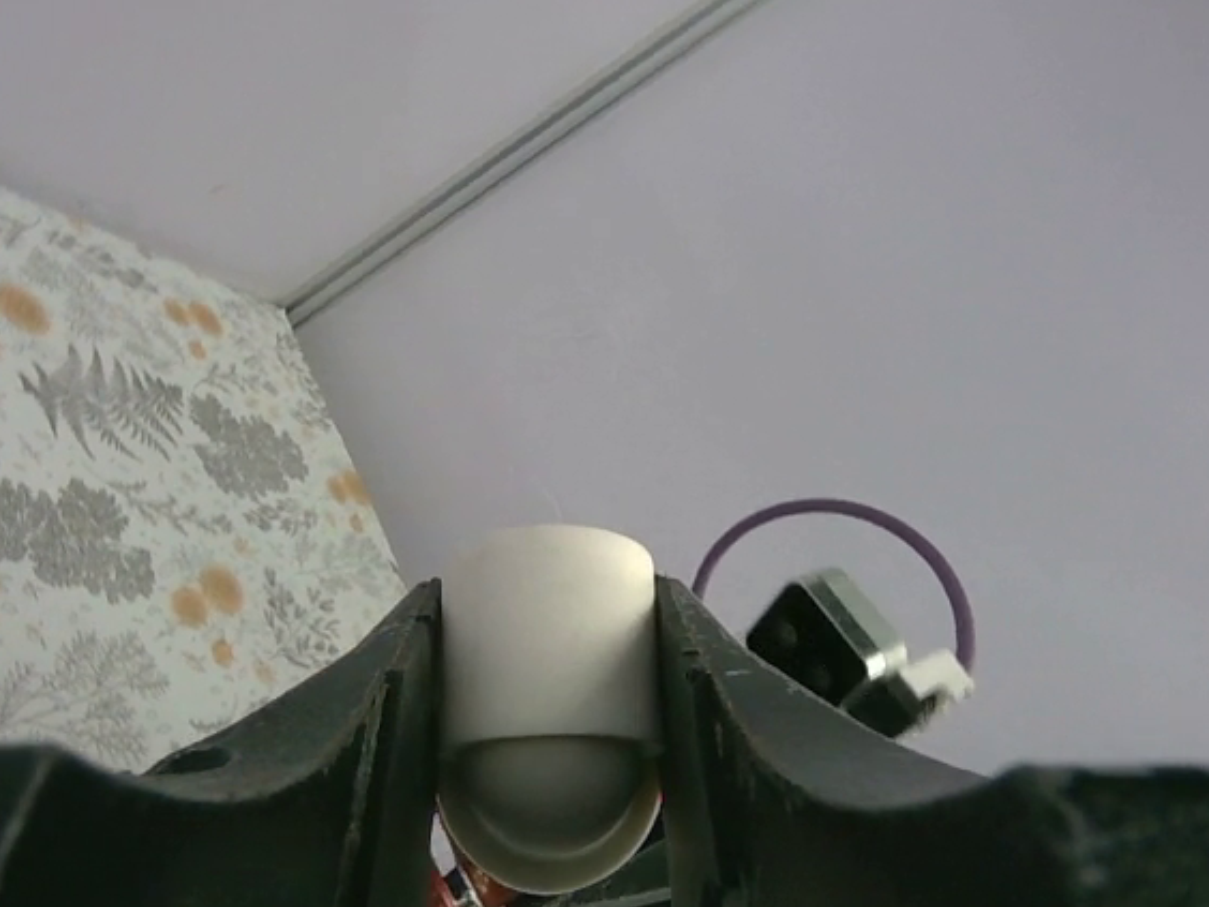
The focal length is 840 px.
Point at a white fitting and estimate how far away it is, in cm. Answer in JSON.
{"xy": [547, 798], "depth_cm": 11.9}
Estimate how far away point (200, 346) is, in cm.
75.8
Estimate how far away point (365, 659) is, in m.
0.107
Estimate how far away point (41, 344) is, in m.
0.579
